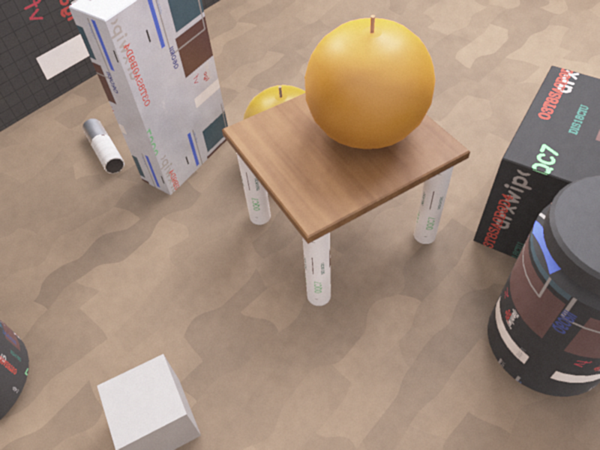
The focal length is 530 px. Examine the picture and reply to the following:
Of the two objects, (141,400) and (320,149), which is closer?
(141,400)

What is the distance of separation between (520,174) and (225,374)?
0.243m

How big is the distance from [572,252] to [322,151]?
6.61 inches

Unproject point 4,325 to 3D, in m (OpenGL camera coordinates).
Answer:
(-0.202, -0.068, -0.364)

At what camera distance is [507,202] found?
0.380 m

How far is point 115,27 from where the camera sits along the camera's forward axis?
1.146ft

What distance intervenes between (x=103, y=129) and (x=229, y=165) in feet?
0.427

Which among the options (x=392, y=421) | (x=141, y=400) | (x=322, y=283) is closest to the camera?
(x=141, y=400)

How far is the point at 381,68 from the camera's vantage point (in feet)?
0.992

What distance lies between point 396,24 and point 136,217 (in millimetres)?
270

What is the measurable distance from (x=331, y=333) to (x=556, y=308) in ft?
0.518

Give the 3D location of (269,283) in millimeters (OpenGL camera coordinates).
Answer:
(-24, -45, -416)

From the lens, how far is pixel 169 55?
0.402 meters

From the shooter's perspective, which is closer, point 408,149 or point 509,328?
point 509,328

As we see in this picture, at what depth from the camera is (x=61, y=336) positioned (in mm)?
397

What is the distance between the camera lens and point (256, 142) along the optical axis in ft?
1.217

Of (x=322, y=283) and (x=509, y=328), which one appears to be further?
(x=322, y=283)

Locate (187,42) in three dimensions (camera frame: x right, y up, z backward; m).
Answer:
(-0.087, 0.141, -0.412)

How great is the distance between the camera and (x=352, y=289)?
0.409 metres

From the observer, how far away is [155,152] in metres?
0.434

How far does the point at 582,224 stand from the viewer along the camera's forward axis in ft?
0.885

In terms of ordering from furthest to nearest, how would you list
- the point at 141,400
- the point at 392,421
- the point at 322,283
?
1. the point at 322,283
2. the point at 392,421
3. the point at 141,400

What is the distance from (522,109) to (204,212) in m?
0.321
